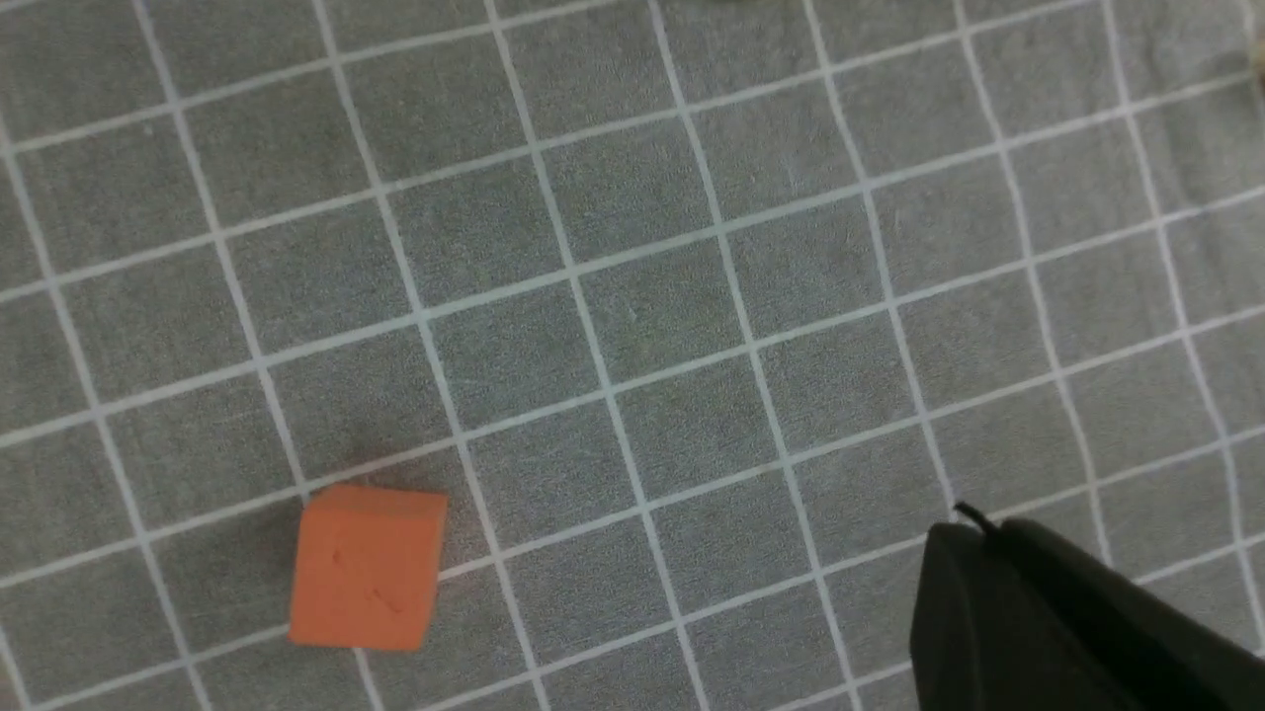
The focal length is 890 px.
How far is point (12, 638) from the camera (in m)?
0.259
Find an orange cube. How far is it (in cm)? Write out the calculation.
Pixel: (367, 565)
Edge pixels: (359, 647), (376, 487)
Size in pixels = sqrt((376 - 359)^2 + (647 - 487)^2) = 161 px
Physical size ≈ 4.5 cm
Depth = focal length * physical size / size in pixels = 890 * 4.5 / 161 = 24.9 cm
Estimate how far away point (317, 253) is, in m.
0.269
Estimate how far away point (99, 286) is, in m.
0.260
